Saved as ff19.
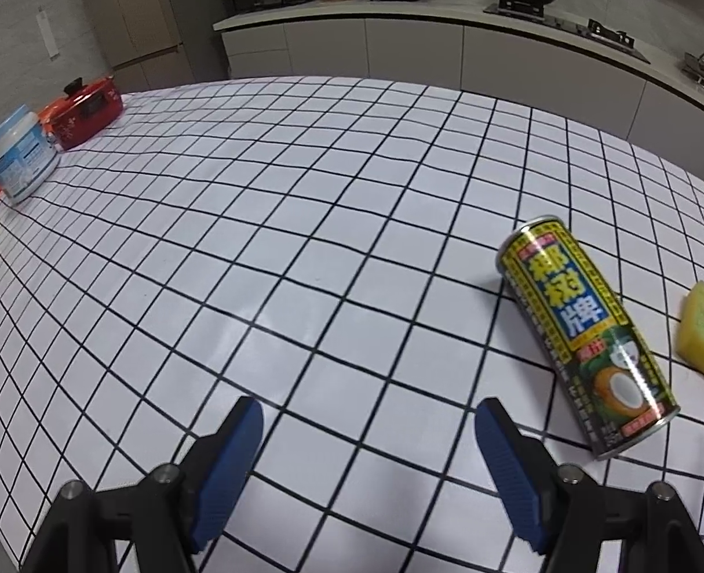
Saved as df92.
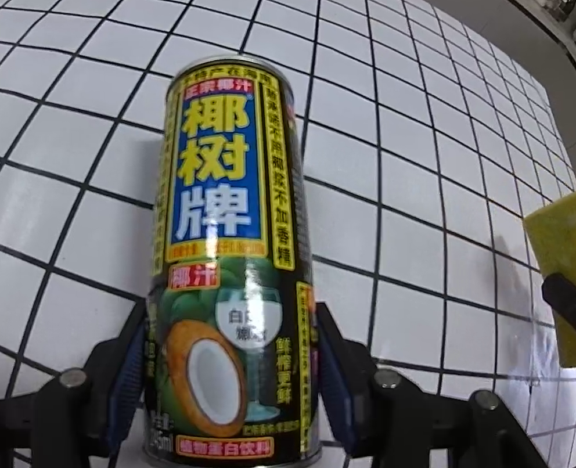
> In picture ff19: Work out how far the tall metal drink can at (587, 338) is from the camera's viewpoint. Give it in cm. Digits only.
14.8
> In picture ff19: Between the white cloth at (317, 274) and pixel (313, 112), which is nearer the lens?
white cloth at (317, 274)
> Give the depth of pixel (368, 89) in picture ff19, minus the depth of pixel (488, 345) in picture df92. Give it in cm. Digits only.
24.3
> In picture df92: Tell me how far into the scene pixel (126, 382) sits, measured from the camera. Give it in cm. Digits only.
7.6
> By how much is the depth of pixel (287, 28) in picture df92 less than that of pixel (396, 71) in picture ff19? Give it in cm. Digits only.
116.0
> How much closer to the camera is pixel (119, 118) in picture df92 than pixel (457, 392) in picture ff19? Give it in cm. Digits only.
3.2
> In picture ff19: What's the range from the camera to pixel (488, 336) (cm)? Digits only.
19.6
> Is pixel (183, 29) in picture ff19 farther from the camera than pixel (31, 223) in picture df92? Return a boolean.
True
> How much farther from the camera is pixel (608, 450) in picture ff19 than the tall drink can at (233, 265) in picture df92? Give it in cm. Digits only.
3.7
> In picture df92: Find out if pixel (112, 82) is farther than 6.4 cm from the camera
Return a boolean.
True
